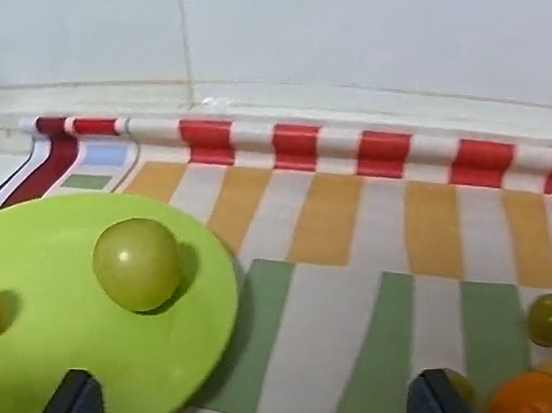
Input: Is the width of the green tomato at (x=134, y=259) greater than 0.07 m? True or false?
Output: False
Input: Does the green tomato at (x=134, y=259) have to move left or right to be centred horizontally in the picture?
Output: Right
